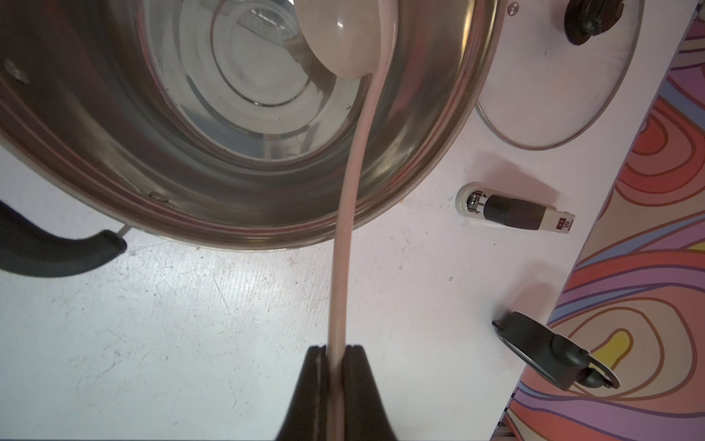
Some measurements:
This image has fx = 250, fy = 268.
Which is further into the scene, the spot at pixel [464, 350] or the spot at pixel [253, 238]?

The spot at pixel [464, 350].

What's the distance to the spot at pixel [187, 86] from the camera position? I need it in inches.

8.2 in.

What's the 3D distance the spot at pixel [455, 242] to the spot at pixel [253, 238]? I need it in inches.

10.3 in.

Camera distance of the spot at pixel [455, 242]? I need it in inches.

12.3 in.

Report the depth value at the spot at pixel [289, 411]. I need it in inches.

2.6 in.

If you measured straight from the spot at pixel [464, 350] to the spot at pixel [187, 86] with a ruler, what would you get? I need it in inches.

17.7 in.

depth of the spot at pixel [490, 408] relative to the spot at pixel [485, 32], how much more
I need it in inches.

10.7 in.

